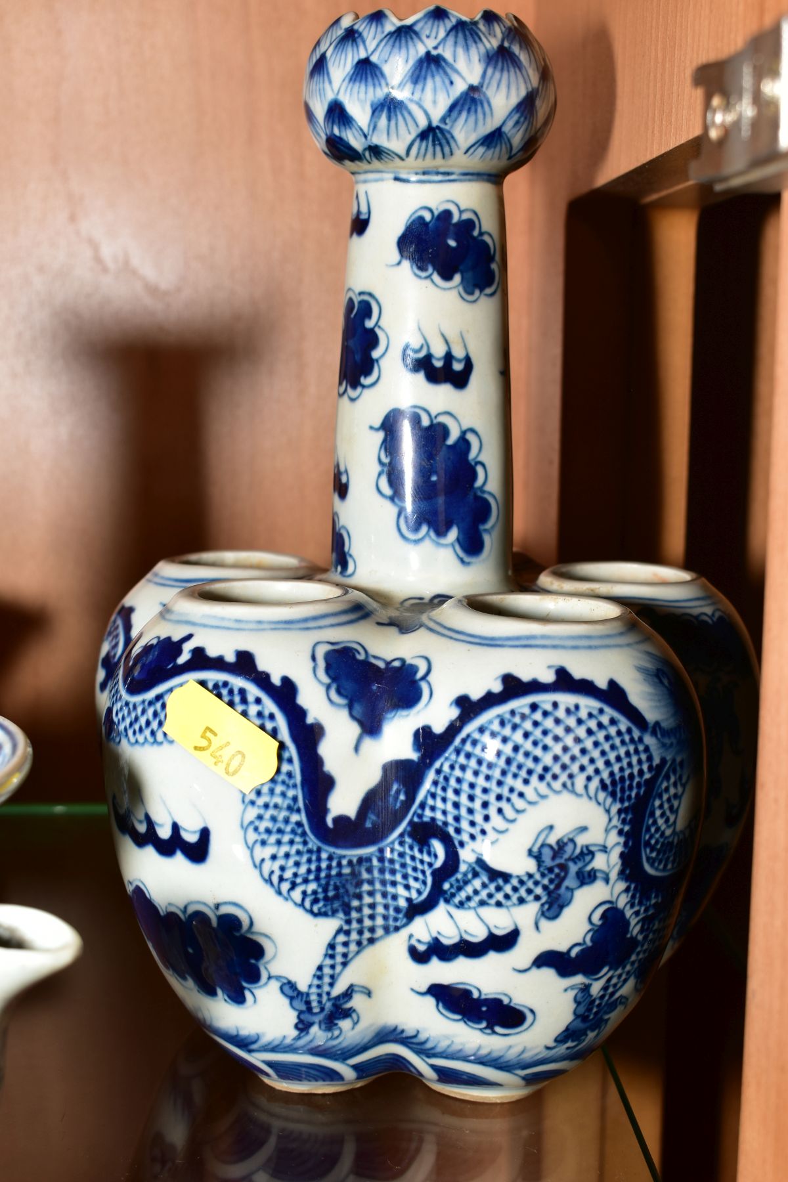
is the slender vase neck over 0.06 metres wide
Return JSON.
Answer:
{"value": false}
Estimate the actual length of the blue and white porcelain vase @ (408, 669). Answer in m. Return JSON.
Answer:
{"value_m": 0.223}
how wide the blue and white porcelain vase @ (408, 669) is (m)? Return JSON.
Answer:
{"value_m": 0.123}
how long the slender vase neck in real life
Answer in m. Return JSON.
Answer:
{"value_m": 0.097}
